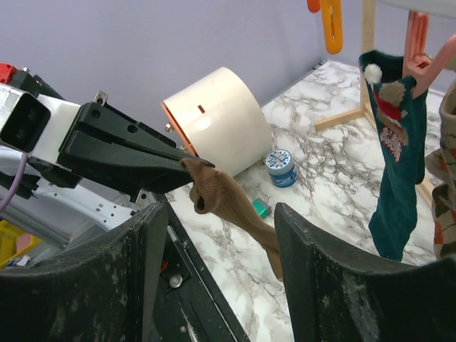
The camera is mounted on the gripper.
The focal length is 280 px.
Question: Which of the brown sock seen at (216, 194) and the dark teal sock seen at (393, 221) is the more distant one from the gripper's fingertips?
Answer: The dark teal sock

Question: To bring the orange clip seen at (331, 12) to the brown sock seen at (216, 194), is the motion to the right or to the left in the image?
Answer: Left

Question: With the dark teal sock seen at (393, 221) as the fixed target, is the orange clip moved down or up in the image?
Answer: Down

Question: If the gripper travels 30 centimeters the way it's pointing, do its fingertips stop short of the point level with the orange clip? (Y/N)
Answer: N

